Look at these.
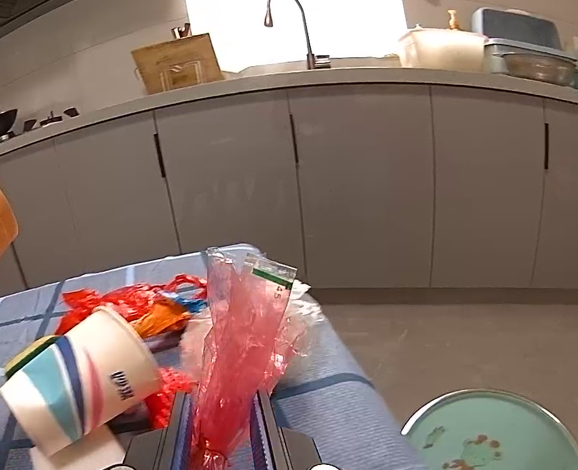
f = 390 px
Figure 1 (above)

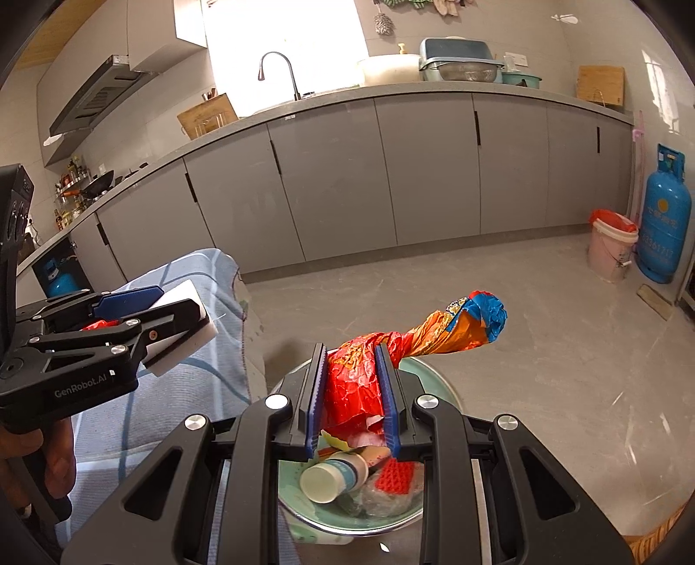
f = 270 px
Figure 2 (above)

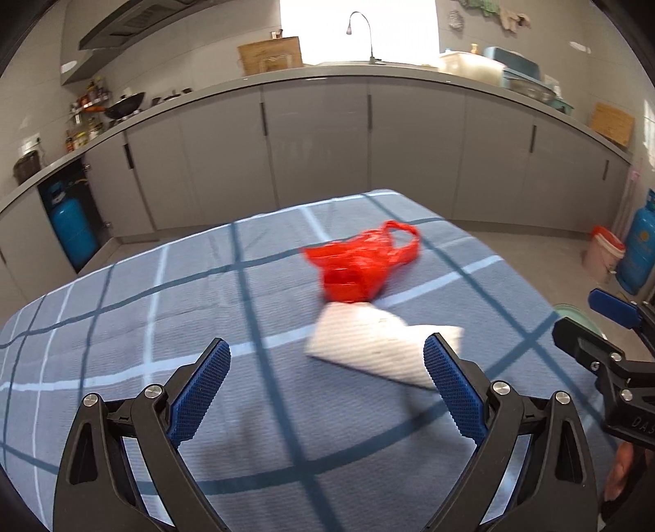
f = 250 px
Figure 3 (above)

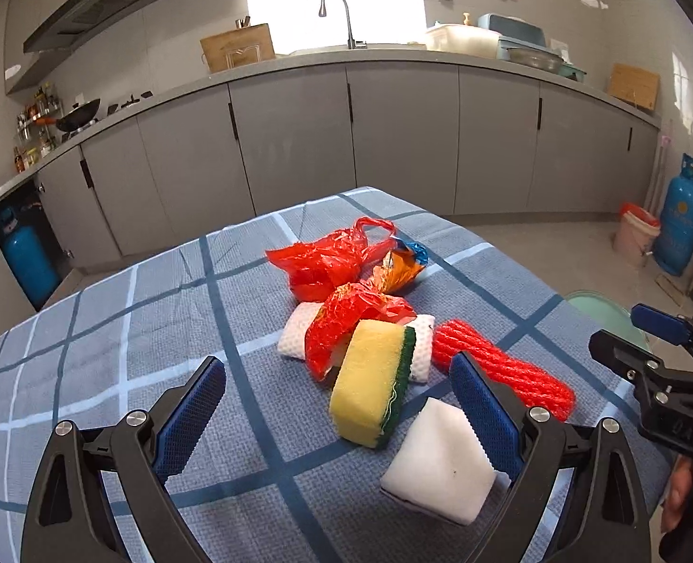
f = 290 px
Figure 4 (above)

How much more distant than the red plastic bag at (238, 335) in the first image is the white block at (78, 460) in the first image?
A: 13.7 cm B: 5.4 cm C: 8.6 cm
B
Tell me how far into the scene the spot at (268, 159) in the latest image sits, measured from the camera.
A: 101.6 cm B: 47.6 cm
A
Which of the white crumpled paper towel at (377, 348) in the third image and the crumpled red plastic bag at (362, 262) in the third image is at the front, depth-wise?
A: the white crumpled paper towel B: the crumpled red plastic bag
A
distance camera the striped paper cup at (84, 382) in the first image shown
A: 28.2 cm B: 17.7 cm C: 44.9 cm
B
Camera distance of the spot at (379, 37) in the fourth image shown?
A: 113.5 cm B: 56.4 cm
A
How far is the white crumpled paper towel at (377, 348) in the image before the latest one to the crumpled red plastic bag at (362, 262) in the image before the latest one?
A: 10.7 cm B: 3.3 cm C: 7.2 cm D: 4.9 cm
C
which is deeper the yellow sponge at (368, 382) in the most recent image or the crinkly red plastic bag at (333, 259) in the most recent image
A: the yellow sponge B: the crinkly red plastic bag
B
